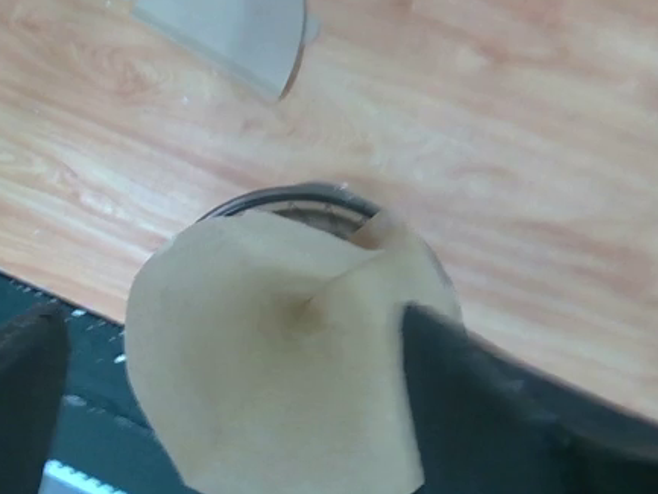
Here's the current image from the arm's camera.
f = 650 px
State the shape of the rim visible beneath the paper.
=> The rim is curved and looks circular.
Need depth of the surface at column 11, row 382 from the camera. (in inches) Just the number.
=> 4.1
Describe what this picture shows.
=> A tan sheet of paper, folded like a coffee filter, rests over a round dark-rimmed container on a wood-grain surface, with dark gripper fingers on either side and part of a grey object at the top.
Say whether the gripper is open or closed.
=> The gripper is open, with its dark fingers spread wide apart.
